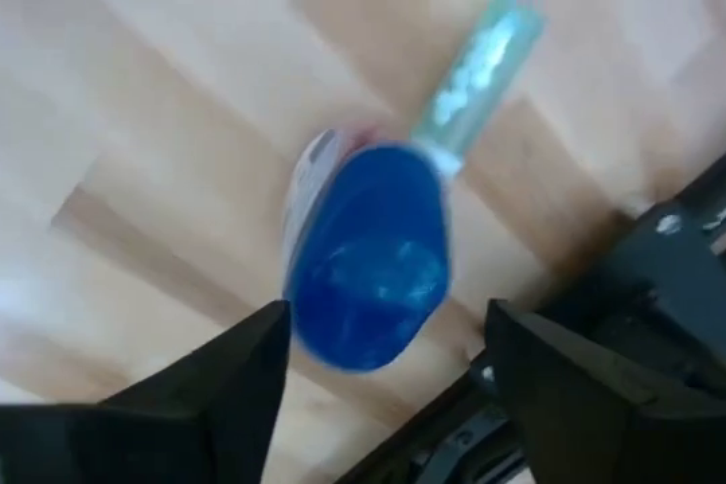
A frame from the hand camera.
Operator: The teal vial, left of the hand or right of it?
Robot: right
Operator: Calculate the end-effector-frame translation, excluding approach, that aligns the gripper with the wide blue bottle. [cm]
Robot: left: 0.6 / up: 1.4
Operator: Which vertical way does the arm shift, in its camera's picture, to aim straight at the teal vial?
Robot: up
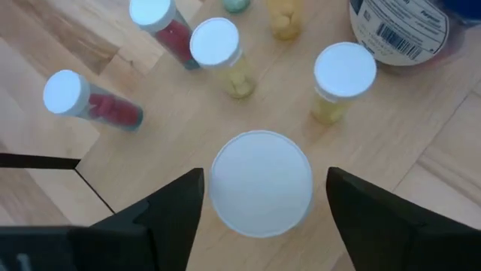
Operator: The wide blue bottle at x=406, y=27, left of the hand or right of it?
Robot: right
Operator: Which vertical way does the arm shift, in its camera's picture, to aim straight at the wide blue bottle at x=406, y=27?
Robot: up
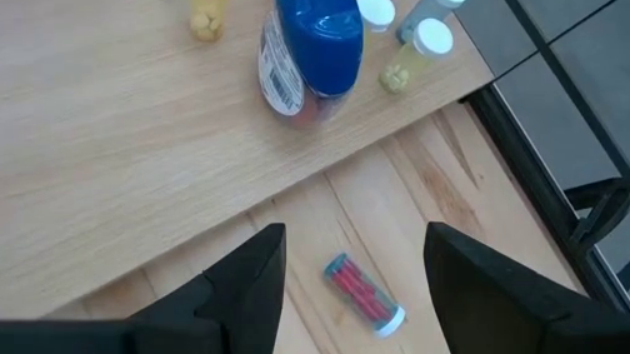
Operator: The red vial, left of the hand or right of it?
Robot: right
Operator: Which vertical way does the arm shift, in its camera's picture, to aim straight at the red vial?
Robot: down
